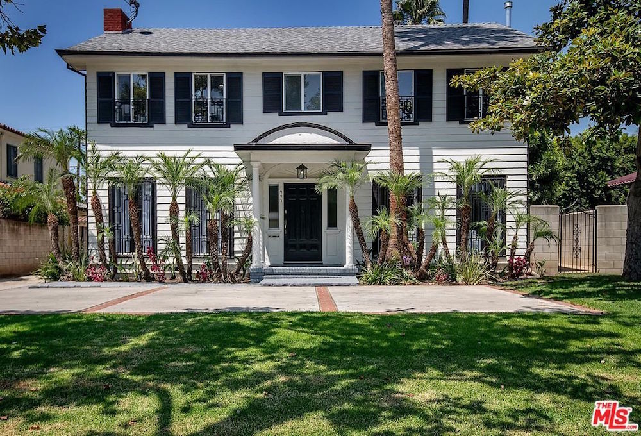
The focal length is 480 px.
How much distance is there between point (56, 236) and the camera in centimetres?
1320

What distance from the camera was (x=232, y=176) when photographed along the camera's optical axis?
12.4m

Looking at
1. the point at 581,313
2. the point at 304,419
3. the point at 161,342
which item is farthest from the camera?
the point at 581,313

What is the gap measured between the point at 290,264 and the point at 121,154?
233 inches

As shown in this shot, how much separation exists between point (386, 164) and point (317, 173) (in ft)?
6.85

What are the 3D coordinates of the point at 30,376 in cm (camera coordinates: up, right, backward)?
(-155, -284, -468)

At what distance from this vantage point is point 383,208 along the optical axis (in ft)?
46.5

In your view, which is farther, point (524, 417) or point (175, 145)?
point (175, 145)

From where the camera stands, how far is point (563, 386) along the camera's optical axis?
4.38 metres

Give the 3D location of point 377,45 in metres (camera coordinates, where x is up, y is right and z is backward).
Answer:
(5.27, 1.74, -14.63)

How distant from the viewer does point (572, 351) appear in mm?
5465

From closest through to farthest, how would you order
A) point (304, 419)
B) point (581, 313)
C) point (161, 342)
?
point (304, 419) < point (161, 342) < point (581, 313)

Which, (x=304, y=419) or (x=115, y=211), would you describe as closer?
(x=304, y=419)

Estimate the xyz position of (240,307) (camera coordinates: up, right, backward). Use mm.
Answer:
(-1570, -1401, -8398)

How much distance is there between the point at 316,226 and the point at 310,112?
343cm

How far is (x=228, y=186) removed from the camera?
12547mm

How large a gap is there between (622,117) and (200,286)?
975 centimetres

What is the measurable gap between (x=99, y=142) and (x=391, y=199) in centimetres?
866

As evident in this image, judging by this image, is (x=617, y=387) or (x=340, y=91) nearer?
(x=617, y=387)

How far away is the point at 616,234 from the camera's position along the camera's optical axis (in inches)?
530

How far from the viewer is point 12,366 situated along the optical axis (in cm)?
497

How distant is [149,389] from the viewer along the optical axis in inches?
171

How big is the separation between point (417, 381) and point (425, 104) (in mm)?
11017
